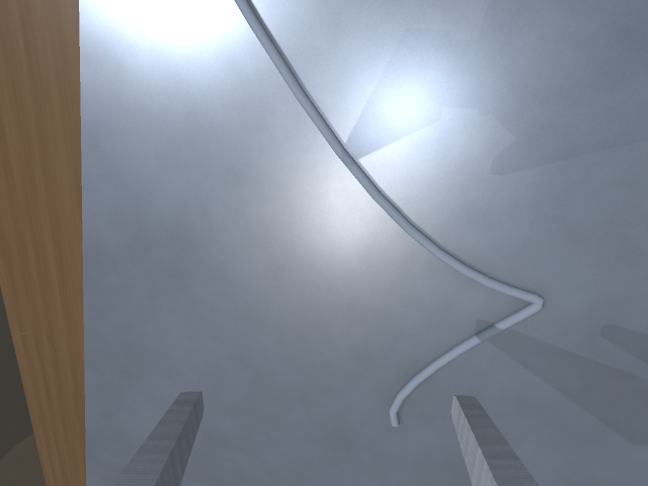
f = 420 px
[request] What's the depth of the surface at (532,460) in this frame, in m?
[reply] 0.257 m
[request] Range to the surface at (377,287), in m?
[reply] 0.236 m
[request] What's the camera's distance to the surface at (298,334), in m?
[reply] 0.258 m
